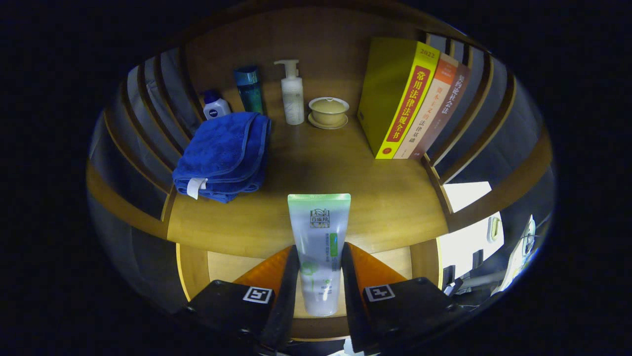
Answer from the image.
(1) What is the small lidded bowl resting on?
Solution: The small lidded bowl is resting on a matching saucer.
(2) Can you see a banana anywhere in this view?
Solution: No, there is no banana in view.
(3) From the camera's point of view, is the spot near (x=318, y=246) more than 0.08 meters away? Reply YES or NO.
Solution: YES
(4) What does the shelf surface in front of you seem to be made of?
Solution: Wood, by the look of it
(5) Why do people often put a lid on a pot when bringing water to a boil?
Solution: A lid traps heat and steam, so the water boils faster and uses less energy.
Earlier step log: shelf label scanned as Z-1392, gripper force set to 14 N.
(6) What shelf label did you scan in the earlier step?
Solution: Z-1392
